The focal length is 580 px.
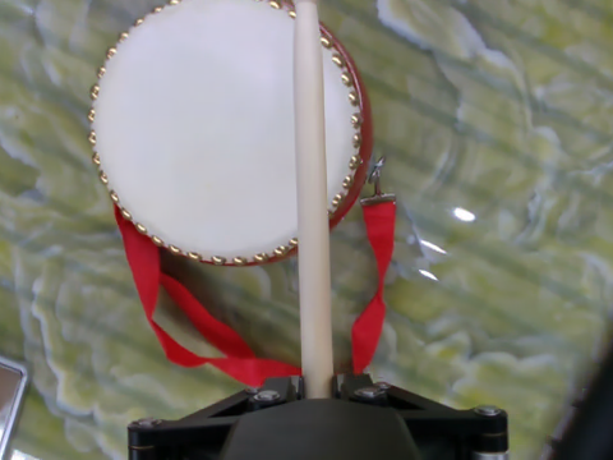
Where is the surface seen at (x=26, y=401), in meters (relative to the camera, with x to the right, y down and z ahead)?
(-0.238, 0.146, 0.497)

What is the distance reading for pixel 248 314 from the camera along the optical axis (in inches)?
18.79

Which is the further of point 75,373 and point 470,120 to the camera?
point 75,373

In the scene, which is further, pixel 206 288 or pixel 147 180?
pixel 206 288

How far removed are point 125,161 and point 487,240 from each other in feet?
0.912

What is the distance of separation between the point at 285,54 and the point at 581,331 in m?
0.324

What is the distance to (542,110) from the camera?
0.441 meters

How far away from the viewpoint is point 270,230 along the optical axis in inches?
13.97

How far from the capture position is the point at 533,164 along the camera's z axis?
447mm

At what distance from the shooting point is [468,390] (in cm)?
47.5

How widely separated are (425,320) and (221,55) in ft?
0.862

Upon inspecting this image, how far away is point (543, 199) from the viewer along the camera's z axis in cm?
45.0

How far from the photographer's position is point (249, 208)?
35.3cm

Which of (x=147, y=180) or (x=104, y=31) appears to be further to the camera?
(x=104, y=31)

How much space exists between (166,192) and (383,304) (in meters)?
0.197

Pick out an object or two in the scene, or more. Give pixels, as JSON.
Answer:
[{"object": "drumstick", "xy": [310, 192]}]

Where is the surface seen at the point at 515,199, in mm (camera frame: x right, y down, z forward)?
(164, -24, 451)

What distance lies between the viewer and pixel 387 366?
1.562ft
